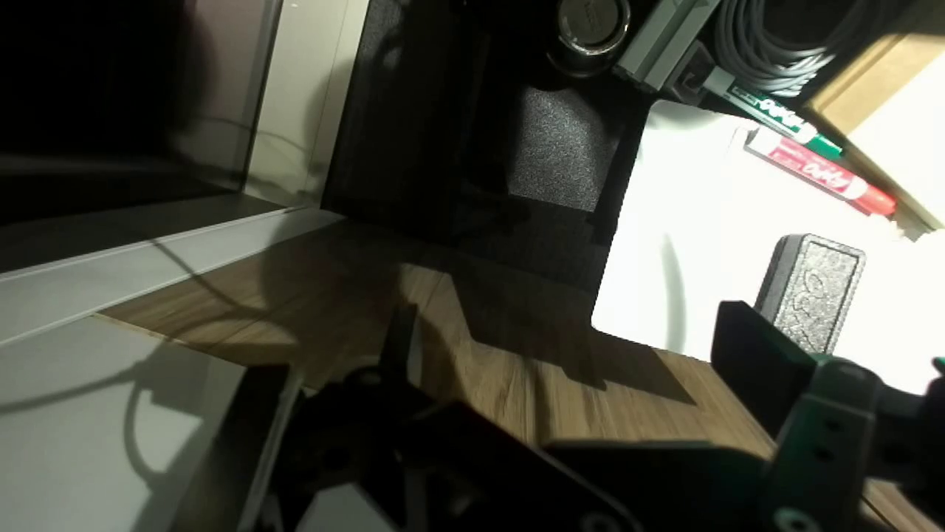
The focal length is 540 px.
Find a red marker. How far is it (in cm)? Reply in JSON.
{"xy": [822, 170], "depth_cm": 43.1}
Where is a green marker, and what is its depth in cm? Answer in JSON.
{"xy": [776, 115], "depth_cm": 43.2}
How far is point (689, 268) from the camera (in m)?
0.45
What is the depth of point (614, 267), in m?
0.46
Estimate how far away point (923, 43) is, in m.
0.40
